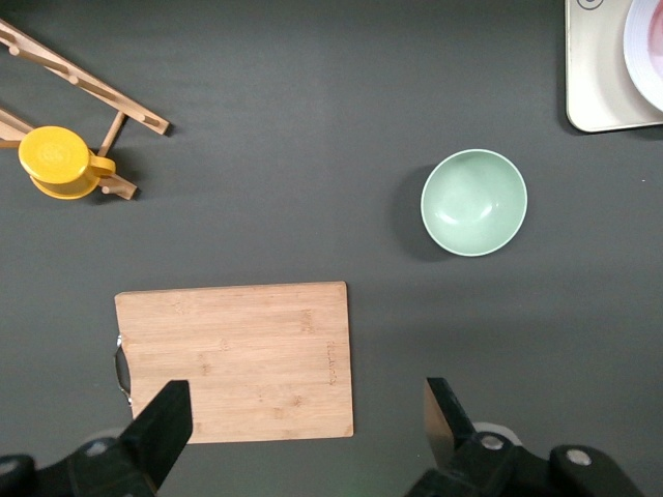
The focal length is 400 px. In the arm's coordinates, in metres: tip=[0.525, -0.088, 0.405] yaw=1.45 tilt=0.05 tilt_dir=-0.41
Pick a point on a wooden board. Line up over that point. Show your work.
Wooden board: pixel (261, 352)
Going straight down, the gripper lands at: (332, 256)
Offset right in the image: about -0.104 m
Offset up in the image: about -0.138 m
Image right, in the arm's axes = (cos(yaw), sin(yaw)) = (cos(1.45), sin(1.45)) = (0.121, 0.993)
Image up, in the arm's axes = (-sin(yaw), cos(yaw)) = (-0.993, 0.121)
Move = offset right * image right + offset up * image up = -0.104 * (0.121, 0.993) + (-0.138) * (-0.993, 0.121) = (0.124, -0.120) m
New position = tip + move = (0.525, -0.088) + (0.124, -0.120) = (0.649, -0.208) m
Length of the move = sqrt(0.124^2 + (-0.120)^2) = 0.173 m
Already lined up (within 0.02 m)? 0.173 >= 0.02, so no
